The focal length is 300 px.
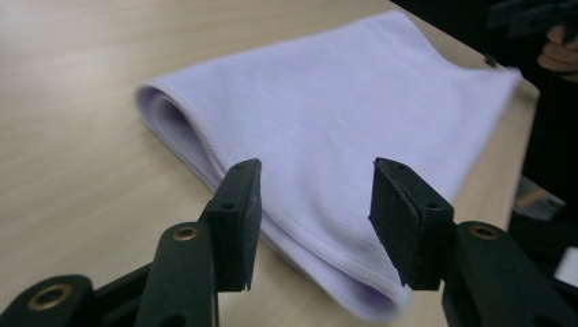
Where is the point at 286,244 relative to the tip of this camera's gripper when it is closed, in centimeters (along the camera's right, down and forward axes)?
(-1.1, 3.6, 4.7)

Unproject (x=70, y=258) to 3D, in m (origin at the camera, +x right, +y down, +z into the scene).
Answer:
(-0.103, 0.044, 0.138)

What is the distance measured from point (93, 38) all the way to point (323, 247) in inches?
9.74

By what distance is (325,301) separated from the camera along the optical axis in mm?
162

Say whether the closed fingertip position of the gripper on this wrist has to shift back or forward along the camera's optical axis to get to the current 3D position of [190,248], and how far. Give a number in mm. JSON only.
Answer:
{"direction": "back", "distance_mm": 50}

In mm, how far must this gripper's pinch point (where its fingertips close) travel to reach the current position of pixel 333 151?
115

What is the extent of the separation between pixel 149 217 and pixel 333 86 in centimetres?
19.6

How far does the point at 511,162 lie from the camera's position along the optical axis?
315 millimetres

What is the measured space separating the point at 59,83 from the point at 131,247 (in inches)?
5.33

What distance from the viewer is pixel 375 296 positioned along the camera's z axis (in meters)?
0.147

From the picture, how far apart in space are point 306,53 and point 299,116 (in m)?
0.090

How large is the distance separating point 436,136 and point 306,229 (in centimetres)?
18.8

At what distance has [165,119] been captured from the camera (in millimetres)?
189

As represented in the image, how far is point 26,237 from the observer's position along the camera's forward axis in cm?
13.8

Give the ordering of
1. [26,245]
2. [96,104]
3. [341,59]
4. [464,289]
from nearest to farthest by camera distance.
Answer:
[464,289], [26,245], [96,104], [341,59]

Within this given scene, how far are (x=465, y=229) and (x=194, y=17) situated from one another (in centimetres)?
33.0

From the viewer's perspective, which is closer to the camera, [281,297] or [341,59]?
[281,297]

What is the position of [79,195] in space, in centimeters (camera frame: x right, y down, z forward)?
(-11.3, 1.7, 15.8)

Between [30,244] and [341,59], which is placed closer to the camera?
[30,244]

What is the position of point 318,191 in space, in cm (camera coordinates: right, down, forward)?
(1.9, 1.8, 19.1)

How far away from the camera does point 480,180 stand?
0.279m

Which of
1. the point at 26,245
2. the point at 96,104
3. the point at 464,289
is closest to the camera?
the point at 464,289

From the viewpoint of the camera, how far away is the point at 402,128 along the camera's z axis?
274 mm

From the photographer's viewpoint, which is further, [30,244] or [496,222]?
[496,222]

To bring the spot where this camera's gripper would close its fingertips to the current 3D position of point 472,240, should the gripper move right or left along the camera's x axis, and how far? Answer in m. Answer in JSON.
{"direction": "right", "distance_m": 0.032}

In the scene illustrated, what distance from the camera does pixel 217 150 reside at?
0.173 meters

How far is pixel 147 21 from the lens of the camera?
28.2cm
